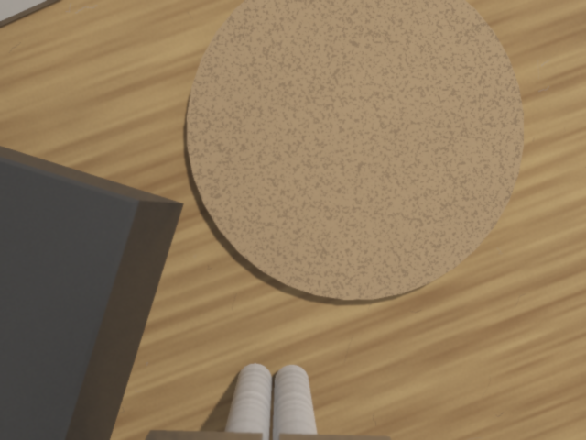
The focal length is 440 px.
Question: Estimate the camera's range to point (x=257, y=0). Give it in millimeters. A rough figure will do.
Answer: 126mm

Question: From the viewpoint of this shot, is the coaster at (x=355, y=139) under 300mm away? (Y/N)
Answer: Y

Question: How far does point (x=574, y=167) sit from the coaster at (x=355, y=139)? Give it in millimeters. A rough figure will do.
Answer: 69mm

